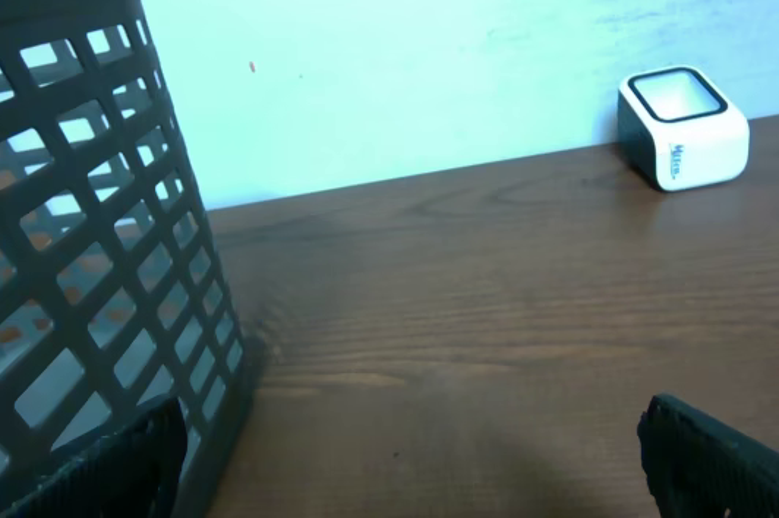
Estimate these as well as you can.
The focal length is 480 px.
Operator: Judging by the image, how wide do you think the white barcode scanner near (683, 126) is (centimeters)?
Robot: About 12.9 centimeters, judging by the image.
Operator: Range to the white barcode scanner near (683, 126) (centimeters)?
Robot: 44.4 centimeters or so.
